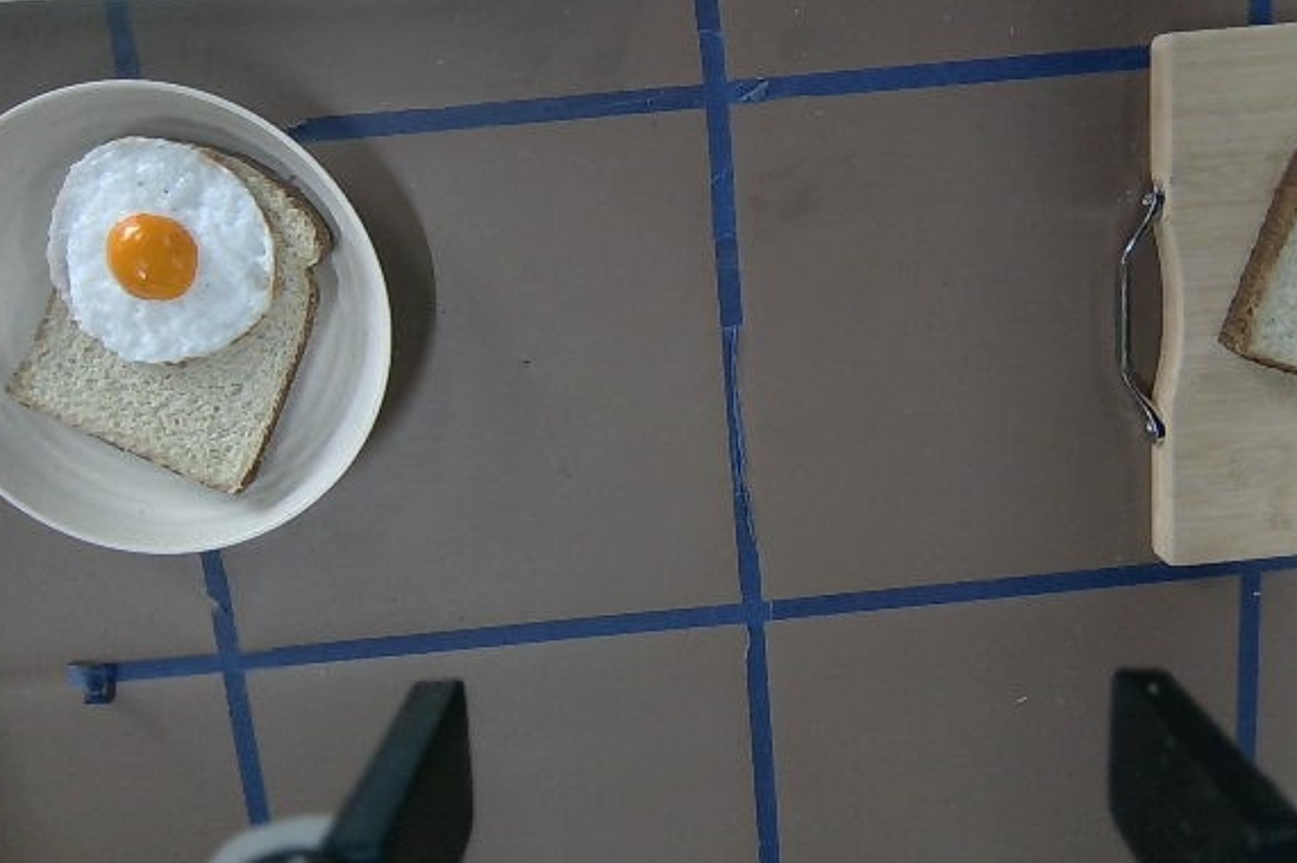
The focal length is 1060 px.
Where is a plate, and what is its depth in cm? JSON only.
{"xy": [80, 487], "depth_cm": 45.8}
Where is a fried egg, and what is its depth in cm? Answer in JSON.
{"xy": [162, 255], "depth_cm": 42.6}
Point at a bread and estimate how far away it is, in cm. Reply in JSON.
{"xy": [203, 414], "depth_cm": 45.0}
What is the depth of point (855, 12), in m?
0.446
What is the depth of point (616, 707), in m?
0.499
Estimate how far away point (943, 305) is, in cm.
47.0
